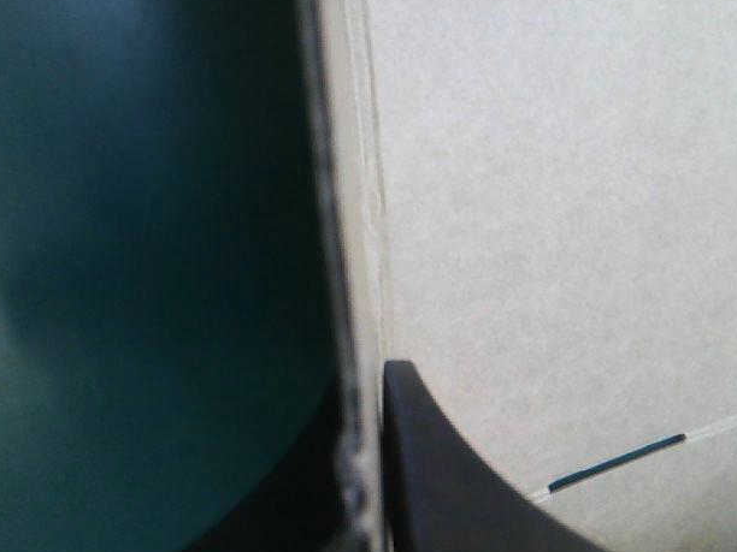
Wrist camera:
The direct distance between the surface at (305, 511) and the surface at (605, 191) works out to 14.2 centimeters.
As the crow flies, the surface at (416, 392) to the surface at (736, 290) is 16.2 centimeters.
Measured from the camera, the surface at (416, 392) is 10.2 centimeters away.
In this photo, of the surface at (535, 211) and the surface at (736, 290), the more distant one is the surface at (736, 290).
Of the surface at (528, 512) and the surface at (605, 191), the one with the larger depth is the surface at (605, 191).
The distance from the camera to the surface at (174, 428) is 15.0 centimeters.
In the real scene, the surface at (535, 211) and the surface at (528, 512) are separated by 11.5 centimeters, point to point.
